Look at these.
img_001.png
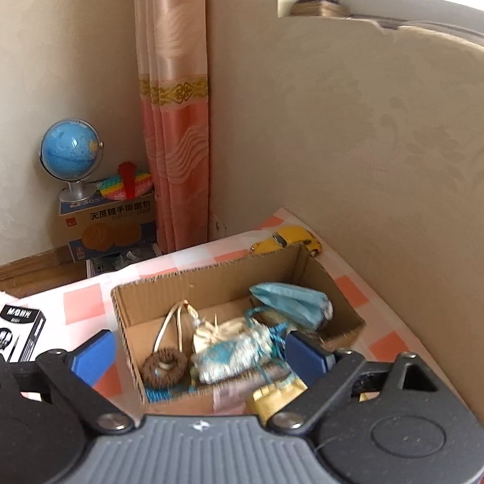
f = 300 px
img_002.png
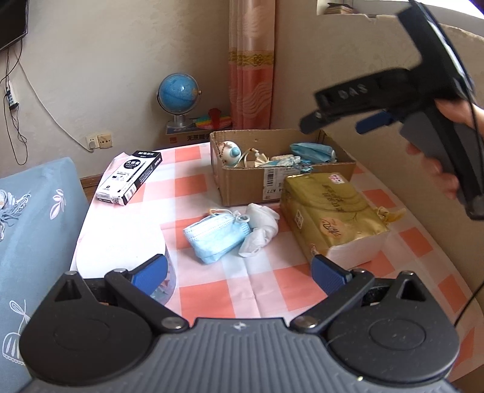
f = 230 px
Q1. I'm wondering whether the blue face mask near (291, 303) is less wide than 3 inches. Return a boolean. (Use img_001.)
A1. true

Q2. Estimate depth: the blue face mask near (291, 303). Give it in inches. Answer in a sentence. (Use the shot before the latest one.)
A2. Looking through the camera, the blue face mask near (291, 303) is about 12.0 inches away.

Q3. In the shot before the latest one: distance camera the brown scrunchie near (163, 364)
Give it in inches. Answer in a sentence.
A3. As far as I can tell, the brown scrunchie near (163, 364) is 11.3 inches from the camera.

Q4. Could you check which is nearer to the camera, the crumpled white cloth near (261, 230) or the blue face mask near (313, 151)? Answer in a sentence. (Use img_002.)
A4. The crumpled white cloth near (261, 230) and the blue face mask near (313, 151) differ in depth, and the closer of them is the crumpled white cloth.

